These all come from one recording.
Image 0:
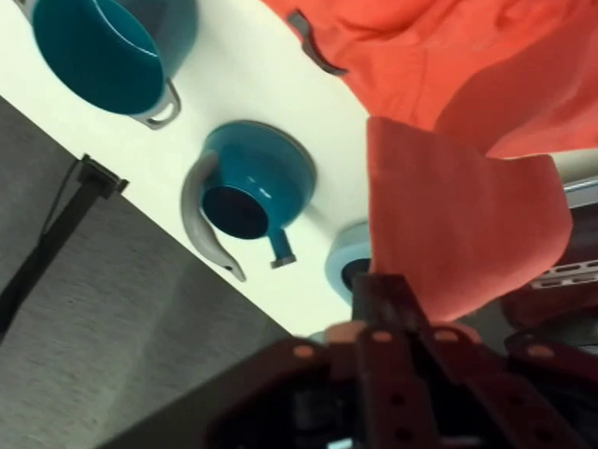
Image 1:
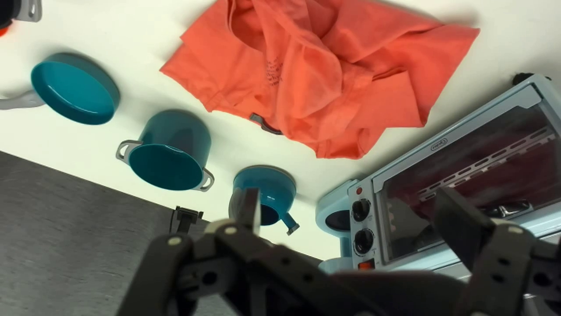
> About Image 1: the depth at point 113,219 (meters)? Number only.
0.92
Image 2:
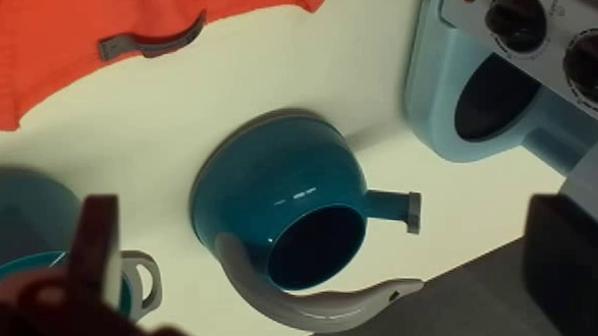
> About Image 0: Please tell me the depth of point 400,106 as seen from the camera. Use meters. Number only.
0.49
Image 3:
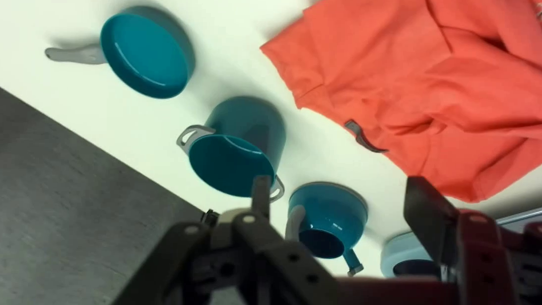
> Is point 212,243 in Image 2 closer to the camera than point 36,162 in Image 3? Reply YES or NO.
YES
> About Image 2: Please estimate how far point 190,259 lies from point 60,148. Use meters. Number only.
0.17
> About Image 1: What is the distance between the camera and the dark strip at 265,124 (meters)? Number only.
0.51
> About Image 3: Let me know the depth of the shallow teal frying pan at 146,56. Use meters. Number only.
0.46
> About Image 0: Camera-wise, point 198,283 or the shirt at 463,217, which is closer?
shirt at 463,217
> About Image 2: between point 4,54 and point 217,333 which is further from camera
point 217,333
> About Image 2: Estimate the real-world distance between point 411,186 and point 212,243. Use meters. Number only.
0.21
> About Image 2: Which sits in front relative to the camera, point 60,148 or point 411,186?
point 60,148
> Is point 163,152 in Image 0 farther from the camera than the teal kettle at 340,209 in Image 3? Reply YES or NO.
YES
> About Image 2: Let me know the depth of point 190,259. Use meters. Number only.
0.56
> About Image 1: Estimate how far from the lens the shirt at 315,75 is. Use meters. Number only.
0.38
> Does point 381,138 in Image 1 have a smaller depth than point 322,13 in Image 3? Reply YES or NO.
NO
